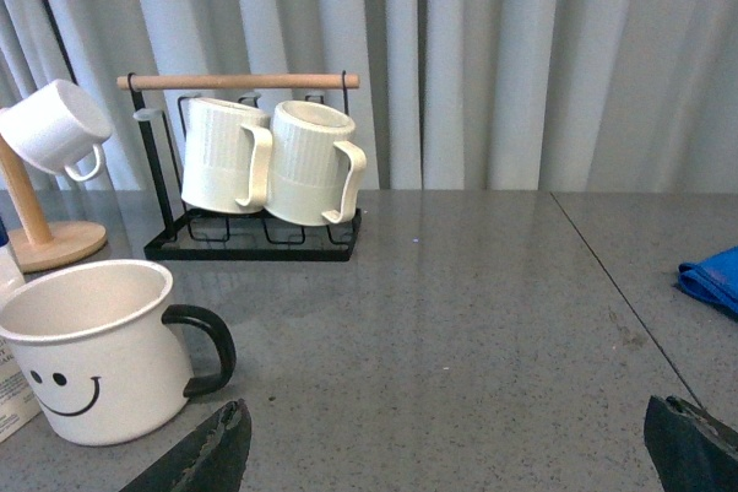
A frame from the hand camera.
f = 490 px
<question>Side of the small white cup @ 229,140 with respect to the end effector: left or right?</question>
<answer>left</answer>
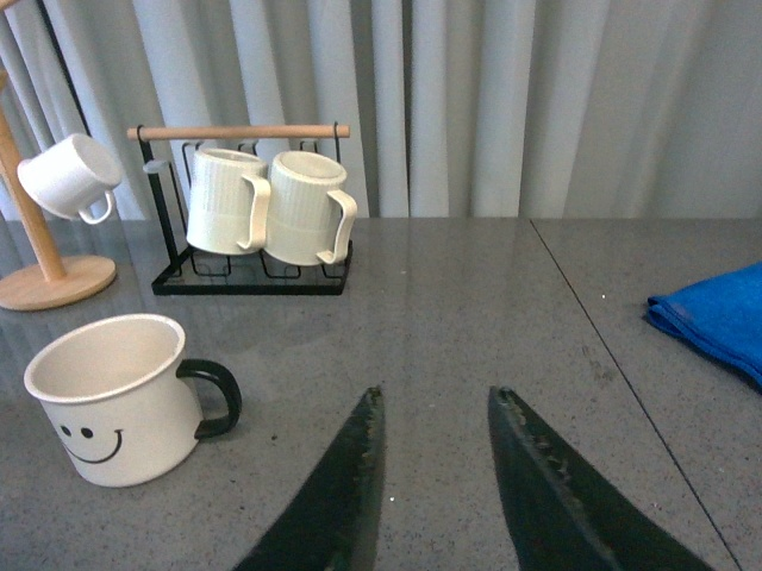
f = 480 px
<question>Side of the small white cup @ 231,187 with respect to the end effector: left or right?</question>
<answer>left</answer>
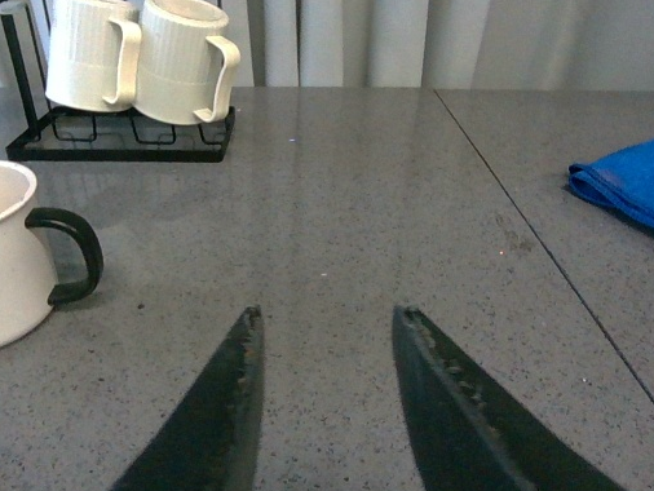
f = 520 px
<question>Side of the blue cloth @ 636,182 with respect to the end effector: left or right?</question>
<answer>right</answer>
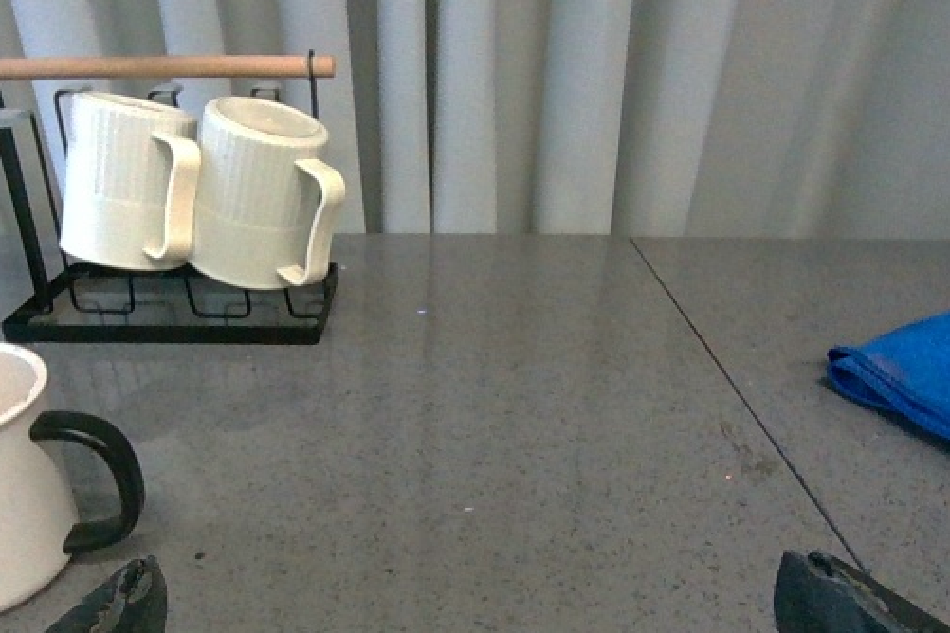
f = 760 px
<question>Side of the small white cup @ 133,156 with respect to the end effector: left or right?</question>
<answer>left</answer>
